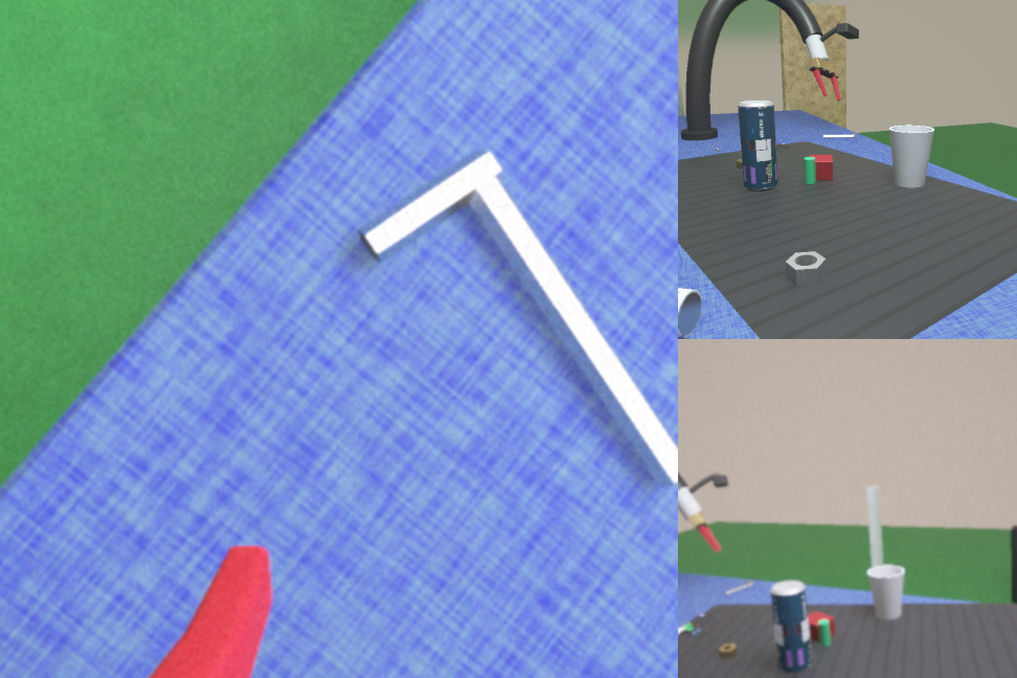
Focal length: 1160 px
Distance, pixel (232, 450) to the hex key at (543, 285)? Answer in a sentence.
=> It comes to 7.6 cm.
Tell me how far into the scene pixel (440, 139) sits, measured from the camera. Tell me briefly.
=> Roughly 25.9 cm.
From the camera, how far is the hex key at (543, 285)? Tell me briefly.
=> Depth: 25.1 cm.
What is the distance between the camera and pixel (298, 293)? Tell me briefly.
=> 25.3 cm, roughly.
